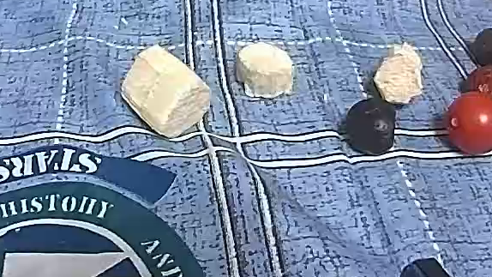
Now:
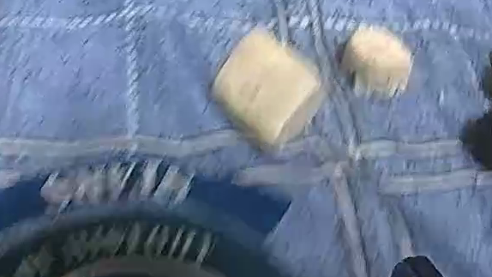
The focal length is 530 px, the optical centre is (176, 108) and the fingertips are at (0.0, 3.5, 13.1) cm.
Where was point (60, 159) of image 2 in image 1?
[2, 150]
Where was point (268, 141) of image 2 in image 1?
[158, 129]
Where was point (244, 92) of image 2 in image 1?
[140, 92]
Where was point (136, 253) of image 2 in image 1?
[51, 215]
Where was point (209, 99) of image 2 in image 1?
[120, 101]
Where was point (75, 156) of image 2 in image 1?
[13, 147]
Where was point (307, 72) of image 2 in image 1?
[194, 78]
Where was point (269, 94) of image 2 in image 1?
[158, 93]
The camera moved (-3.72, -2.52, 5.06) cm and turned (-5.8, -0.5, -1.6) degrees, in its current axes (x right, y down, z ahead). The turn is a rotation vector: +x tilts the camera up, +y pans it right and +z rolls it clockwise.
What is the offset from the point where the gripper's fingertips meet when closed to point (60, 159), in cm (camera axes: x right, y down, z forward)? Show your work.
Match in image 1: (2, 150)
Lens distortion: small
Corrected for the turn = (2, 150) rotated by (5.8, 0.5, 1.6) degrees = (7, 91)
Parallax in y = 91 - 159 = -68 px
Pixels from centre = 91 - 108 = -17 px
Depth = (focal length * move down - pixels from centre * move ahead) / parallax = (530 * (-2.52) - (-17) * 5.06) / (-68) = (-1335.6 - (-86.02)) / (-68) = -1249.58 / (-68) = 18.4 cm
Right of the camera = (x - centre x) * depth / focal length = (60 - 176) * 18.4 / 530 = -4.0 cm
Down from the camera = (y - centre y) * depth / focal length = (159 - 108) * 18.4 / 530 = 1.8 cm
Offset = (right, down, depth) - fingertips = (-4.0, 1.8, 18.4) - (0.0, 3.5, 13.1) = (-4.0, -1.7, 5.3) cm
Would the fingertips close on that exact spot? no
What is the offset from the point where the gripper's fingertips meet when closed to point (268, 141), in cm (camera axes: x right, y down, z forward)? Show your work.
Match in image 1: (158, 129)
Lens distortion: small
Corrected for the turn = (158, 129) rotated by (5.8, 0.5, 1.6) degrees = (163, 75)
Parallax in x = 163 - 268 = -105 px
Pixels from centre = 163 - 176 = -13 px
Depth = (focal length * move right - pixels from centre * move ahead) / parallax = (530 * (-3.72) - (-13) * 5.06) / (-105) = (-1971.6 - (-65.78)) / (-105) = -1905.82 / (-105) = 18.2 cm
Right of the camera = (x - centre x) * depth / focal length = (268 - 176) * 18.2 / 530 = 3.2 cm
Down from the camera = (y - centre y) * depth / focal length = (141 - 108) * 18.2 / 530 = 1.1 cm
Offset = (right, down, depth) - fingertips = (3.2, 1.1, 18.2) - (0.0, 3.5, 13.1) = (3.2, -2.4, 5.1) cm
Would the fingertips close on that exact spot? no
